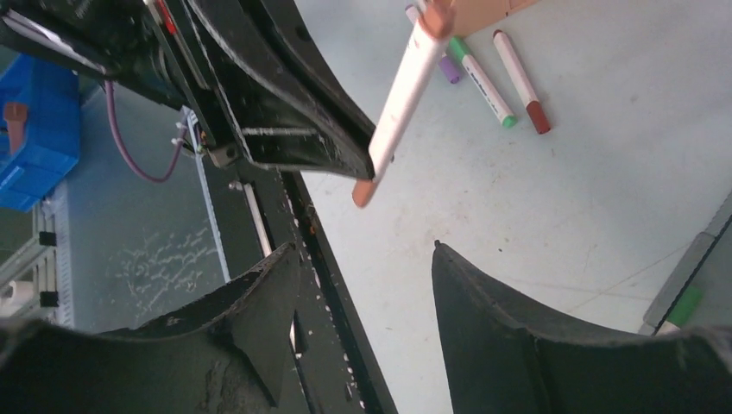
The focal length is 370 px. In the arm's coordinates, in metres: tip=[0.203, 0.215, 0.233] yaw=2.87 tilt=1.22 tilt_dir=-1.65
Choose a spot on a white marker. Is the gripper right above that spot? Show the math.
White marker: at (431, 34)
Where the gripper would land: (477, 286)
Error right in the image ≈ 0.040 m (measured in the arm's xy plane; from this camera angle, the point appears left of the landing spot)
Error up in the image ≈ 0.064 m
Image right, in the arm's axes = (cos(yaw), sin(yaw)) = (cos(2.87), sin(2.87)) = (-0.963, 0.268)
Image up, in the arm's axes = (-sin(yaw), cos(yaw)) = (-0.268, -0.963)
Move = error right * image right + error up * image up = 0.040 * (-0.963, 0.268) + 0.064 * (-0.268, -0.963) = (-0.056, -0.051) m
Target = tip + move = (0.203, 0.215) + (-0.056, -0.051) = (0.147, 0.164) m
Length of the move = sqrt((-0.056)^2 + (-0.051)^2) = 0.076 m
Lined up (within 0.02 m)? 0.076 >= 0.02, so no
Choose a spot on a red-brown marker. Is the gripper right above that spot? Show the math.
Red-brown marker: at (501, 42)
Where the gripper would land: (477, 286)
Error right in the image ≈ 0.047 m
Error up in the image ≈ 0.237 m
Image right, in the arm's axes = (cos(yaw), sin(yaw)) = (cos(2.87), sin(2.87)) = (-0.963, 0.268)
Image up, in the arm's axes = (-sin(yaw), cos(yaw)) = (-0.268, -0.963)
Move = error right * image right + error up * image up = 0.047 * (-0.963, 0.268) + 0.237 * (-0.268, -0.963) = (-0.109, -0.216) m
Target = tip + move = (0.203, 0.215) + (-0.109, -0.216) = (0.094, -0.001) m
Length of the move = sqrt((-0.109)^2 + (-0.216)^2) = 0.242 m
Lined up (within 0.02 m)? 0.242 >= 0.02, so no
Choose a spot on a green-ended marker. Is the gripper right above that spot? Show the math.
Green-ended marker: at (458, 47)
Where the gripper would land: (477, 286)
Error right in the image ≈ 0.004 m
Error up in the image ≈ 0.247 m
Image right, in the arm's axes = (cos(yaw), sin(yaw)) = (cos(2.87), sin(2.87)) = (-0.963, 0.268)
Image up, in the arm's axes = (-sin(yaw), cos(yaw)) = (-0.268, -0.963)
Move = error right * image right + error up * image up = 0.004 * (-0.963, 0.268) + 0.247 * (-0.268, -0.963) = (-0.070, -0.237) m
Target = tip + move = (0.203, 0.215) + (-0.070, -0.237) = (0.133, -0.022) m
Length of the move = sqrt((-0.070)^2 + (-0.237)^2) = 0.247 m
Lined up (within 0.02 m)? 0.247 >= 0.02, so no
